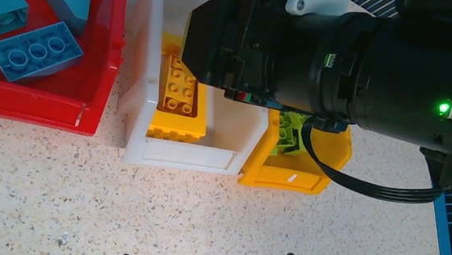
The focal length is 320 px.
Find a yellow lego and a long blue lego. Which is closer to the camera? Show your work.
Yellow lego: pixel (180, 115), depth ≈ 30.1 cm
Long blue lego: pixel (38, 53), depth ≈ 25.6 cm
Depths: 25.6 < 30.1
Closer: long blue lego
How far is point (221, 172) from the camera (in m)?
0.318
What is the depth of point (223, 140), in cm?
33.9
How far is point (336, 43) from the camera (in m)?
0.158
